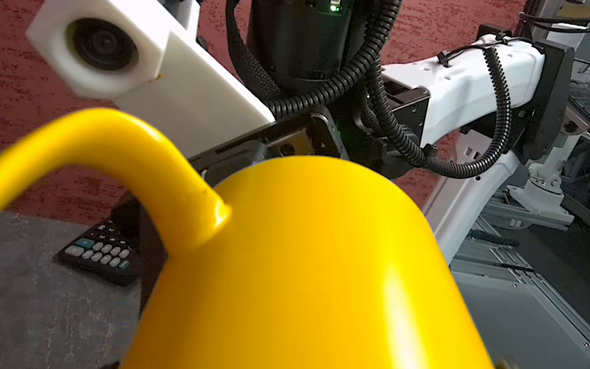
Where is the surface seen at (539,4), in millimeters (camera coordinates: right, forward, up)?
(420, 678, 291)

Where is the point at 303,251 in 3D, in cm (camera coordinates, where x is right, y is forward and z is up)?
(0.2, 7.9, -1.1)

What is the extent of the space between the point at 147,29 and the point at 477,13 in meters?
0.708

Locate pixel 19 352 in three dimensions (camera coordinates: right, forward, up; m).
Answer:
(-0.299, 0.479, -0.169)

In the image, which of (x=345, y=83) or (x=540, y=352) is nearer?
(x=345, y=83)

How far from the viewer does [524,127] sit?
0.411 meters

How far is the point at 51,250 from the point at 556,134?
668 millimetres

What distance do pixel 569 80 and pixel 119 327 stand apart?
0.571 metres

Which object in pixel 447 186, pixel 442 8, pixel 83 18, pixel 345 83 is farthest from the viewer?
pixel 442 8

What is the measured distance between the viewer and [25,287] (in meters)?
0.556

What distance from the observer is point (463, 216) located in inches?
17.70

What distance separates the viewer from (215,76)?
15.5cm

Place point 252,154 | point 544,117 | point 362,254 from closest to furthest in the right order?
point 362,254 → point 252,154 → point 544,117

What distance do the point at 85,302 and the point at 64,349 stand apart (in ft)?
0.237

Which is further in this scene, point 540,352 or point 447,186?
point 540,352

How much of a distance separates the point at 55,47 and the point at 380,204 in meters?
0.108

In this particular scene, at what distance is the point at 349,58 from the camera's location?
9.12 inches

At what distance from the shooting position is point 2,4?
60.0 cm

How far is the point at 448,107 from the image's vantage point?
0.313 m

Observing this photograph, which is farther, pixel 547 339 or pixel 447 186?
pixel 547 339

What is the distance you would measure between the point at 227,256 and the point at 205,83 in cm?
9.0

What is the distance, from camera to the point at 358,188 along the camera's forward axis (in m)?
0.098

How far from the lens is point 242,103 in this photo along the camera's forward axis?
0.539 ft
